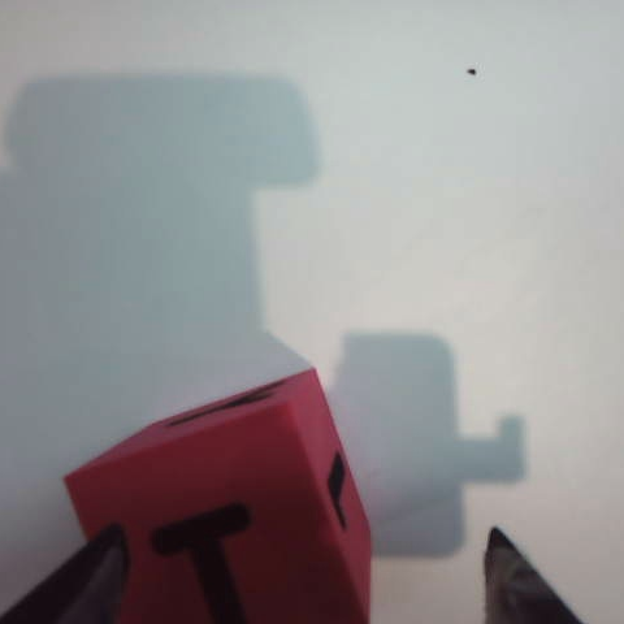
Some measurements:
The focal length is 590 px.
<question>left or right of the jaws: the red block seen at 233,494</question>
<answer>left</answer>
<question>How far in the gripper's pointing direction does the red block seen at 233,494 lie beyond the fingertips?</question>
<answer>21 mm</answer>
